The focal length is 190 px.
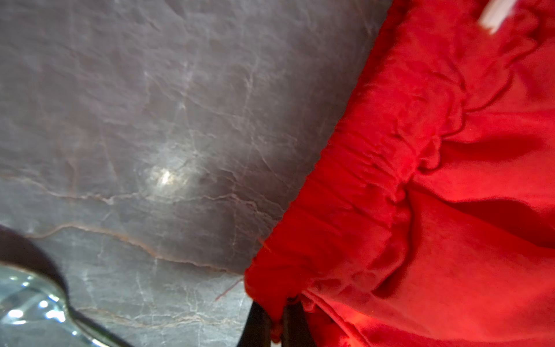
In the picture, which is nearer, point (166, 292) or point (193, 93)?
point (193, 93)

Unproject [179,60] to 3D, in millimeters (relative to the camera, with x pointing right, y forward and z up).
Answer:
(-34, 69, 37)

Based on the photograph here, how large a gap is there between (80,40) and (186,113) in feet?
0.121

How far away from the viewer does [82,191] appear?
7.7cm

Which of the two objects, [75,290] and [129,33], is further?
[75,290]

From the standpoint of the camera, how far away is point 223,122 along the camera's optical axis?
7.8cm

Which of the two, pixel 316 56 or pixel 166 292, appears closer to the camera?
pixel 316 56

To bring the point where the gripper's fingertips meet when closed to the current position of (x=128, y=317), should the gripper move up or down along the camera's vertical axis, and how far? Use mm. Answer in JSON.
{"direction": "down", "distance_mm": 18}

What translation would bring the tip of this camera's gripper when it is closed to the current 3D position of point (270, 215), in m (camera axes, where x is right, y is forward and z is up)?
(-0.001, -0.001, 0.032)

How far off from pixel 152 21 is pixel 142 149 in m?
0.042

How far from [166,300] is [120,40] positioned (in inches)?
4.20

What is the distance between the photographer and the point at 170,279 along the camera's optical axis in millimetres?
95

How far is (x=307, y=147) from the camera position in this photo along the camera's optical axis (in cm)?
8.5

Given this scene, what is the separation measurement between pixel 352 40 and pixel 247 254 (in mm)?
99

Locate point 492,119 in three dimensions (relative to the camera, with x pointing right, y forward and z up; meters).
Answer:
(0.071, 0.064, 0.016)

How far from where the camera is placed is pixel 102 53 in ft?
0.215

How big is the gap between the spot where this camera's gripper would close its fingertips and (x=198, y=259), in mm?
38

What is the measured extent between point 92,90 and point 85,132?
0.015 metres

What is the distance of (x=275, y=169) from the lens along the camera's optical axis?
0.284 ft

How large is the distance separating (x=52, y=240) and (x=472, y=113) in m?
0.165

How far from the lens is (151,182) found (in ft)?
0.263

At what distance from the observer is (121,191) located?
0.079 metres

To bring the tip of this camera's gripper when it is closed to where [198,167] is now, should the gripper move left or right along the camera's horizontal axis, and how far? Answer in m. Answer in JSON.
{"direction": "left", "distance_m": 0.031}

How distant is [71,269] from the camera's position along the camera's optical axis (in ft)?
0.282

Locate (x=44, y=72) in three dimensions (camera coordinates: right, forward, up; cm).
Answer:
(-7.7, 6.5, 3.1)
